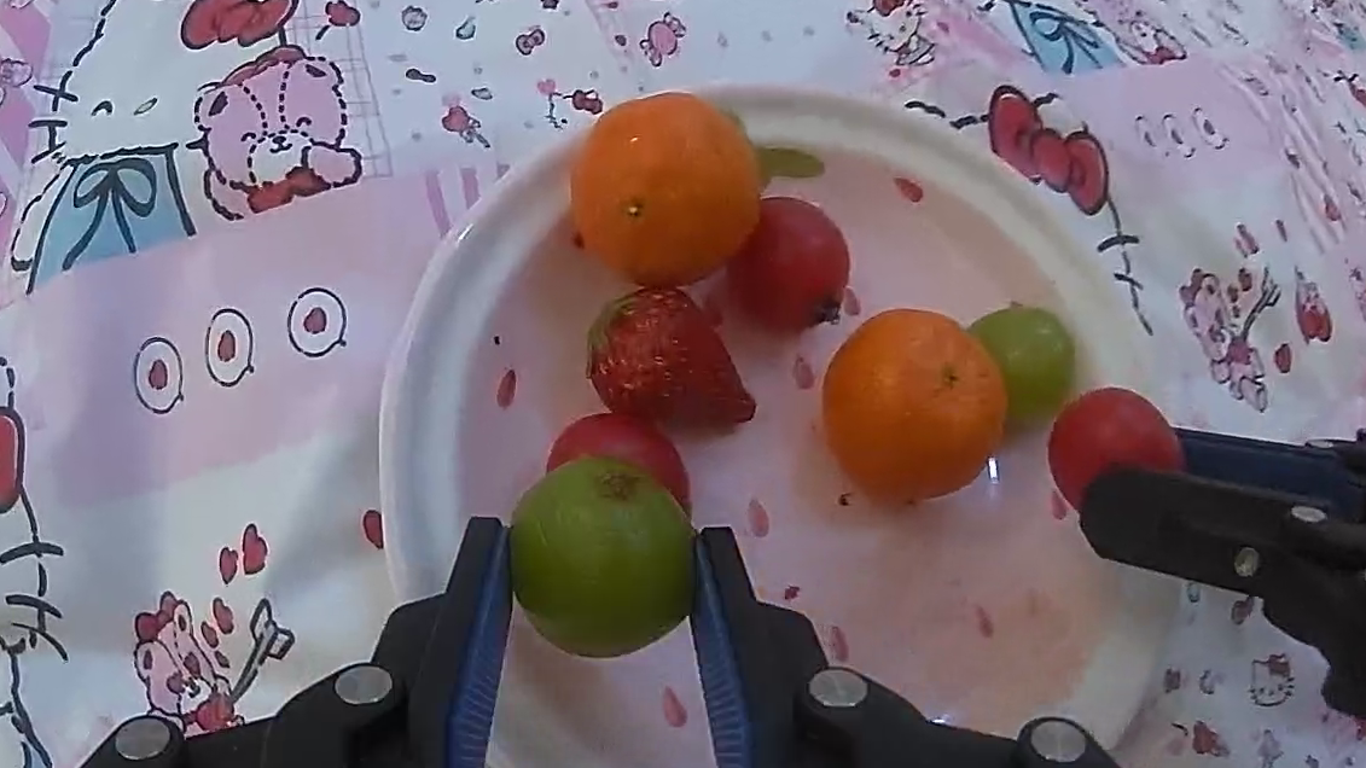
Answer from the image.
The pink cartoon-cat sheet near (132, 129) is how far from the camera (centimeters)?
17.9 centimeters.
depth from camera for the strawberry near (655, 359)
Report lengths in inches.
6.2 inches.
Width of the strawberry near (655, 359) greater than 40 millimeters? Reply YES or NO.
NO.
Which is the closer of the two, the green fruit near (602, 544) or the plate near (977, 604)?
The green fruit.
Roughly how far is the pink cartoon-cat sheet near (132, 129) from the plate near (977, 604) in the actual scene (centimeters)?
26.5 centimeters.
